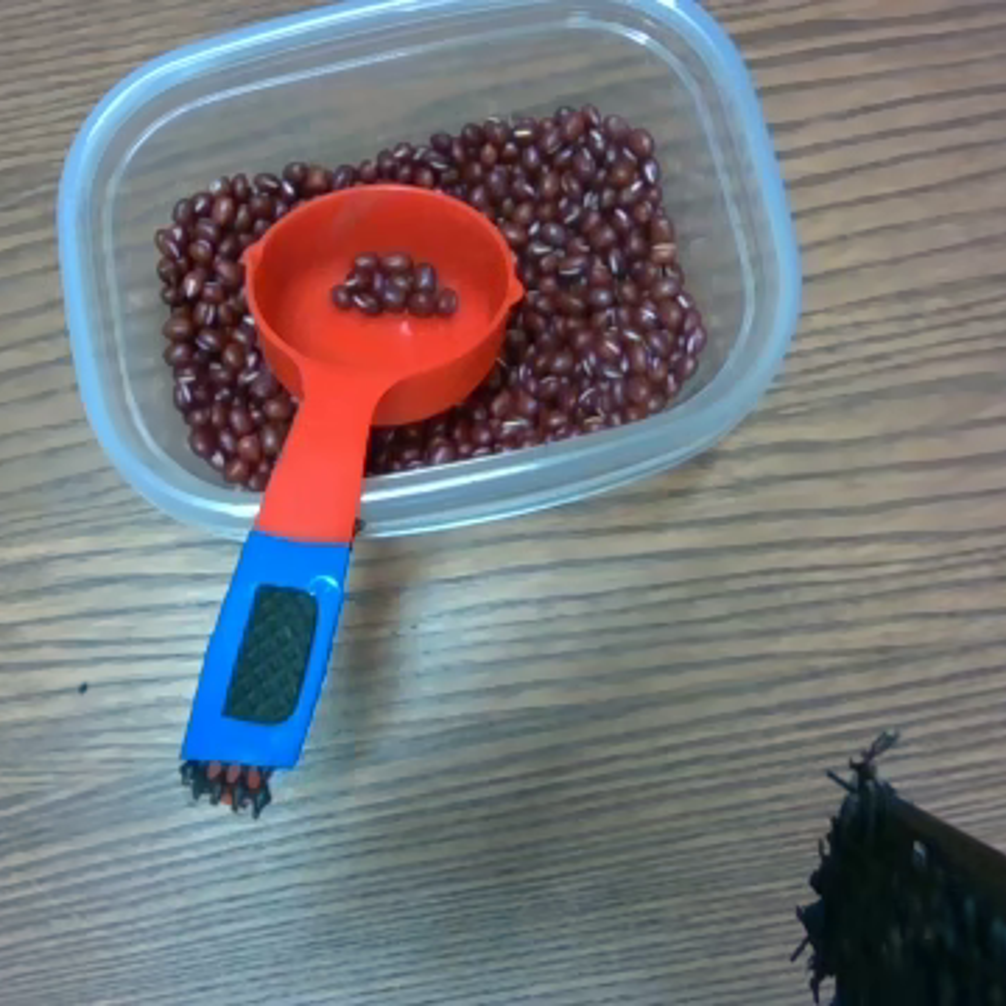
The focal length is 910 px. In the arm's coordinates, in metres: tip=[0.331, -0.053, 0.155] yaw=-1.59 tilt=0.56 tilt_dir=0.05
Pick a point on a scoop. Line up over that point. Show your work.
Scoop: at (247, 722)
Spot straight below the gripper: (417, 698)
Offset right in the picture ≈ -0.029 m
Offset up in the picture ≈ 0.003 m
Picture right, in the arm's axes = (cos(yaw), sin(yaw)) = (cos(-1.59), sin(-1.59)) = (-0.019, -1.000)
Picture up, in the arm's axes = (-sin(yaw), cos(yaw)) = (1.000, -0.019)
Move = offset right × picture right + offset up × picture up = -0.029 × (-0.019, -1.000) + 0.003 × (1.000, -0.019) = (0.004, 0.029) m
Goal = tip + move = (0.331, -0.053) + (0.004, 0.029) = (0.335, -0.024) m
Distance to move = √(0.004² + 0.029²) = 0.029 m
Lined up before the move (within 0.02 m)? 0.029 ≥ 0.02, so no
